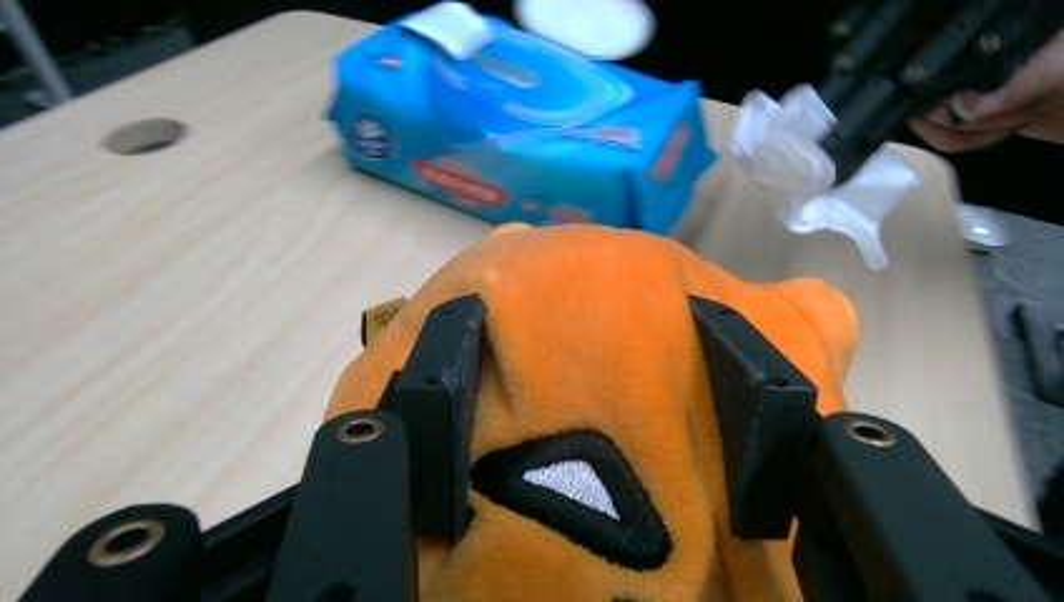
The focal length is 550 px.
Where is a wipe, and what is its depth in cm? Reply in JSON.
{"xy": [774, 146], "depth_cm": 19.6}
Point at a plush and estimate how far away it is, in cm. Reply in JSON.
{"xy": [601, 497], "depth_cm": 8.1}
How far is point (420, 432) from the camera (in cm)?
7.2
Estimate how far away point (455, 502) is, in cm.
7.4
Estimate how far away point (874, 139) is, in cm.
20.3
